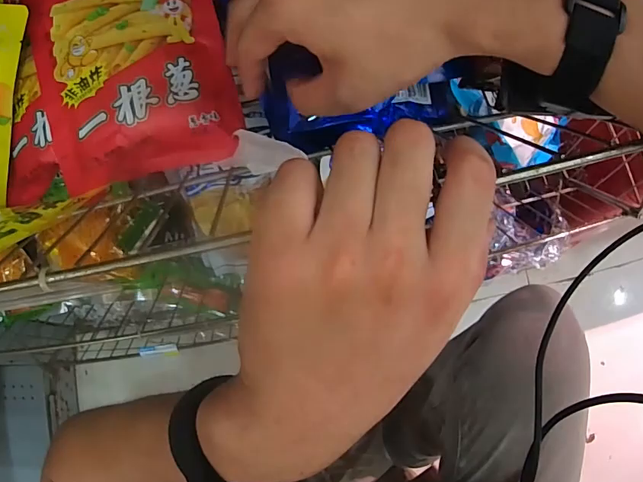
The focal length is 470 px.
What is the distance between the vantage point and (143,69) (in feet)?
0.925

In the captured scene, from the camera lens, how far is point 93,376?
93.0 centimetres

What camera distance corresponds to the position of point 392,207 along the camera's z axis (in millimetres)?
165

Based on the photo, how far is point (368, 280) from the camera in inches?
6.36

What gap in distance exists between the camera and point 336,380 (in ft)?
0.558

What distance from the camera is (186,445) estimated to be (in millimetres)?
202

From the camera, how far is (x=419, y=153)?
168mm

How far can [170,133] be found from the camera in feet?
0.955

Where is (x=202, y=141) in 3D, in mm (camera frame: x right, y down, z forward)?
(-79, -66, 302)

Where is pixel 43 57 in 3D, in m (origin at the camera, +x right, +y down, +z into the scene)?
(-0.200, -0.133, 0.278)

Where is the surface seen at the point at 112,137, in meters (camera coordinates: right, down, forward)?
(-0.137, -0.067, 0.280)

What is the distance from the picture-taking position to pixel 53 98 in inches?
11.11

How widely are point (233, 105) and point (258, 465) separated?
230 mm
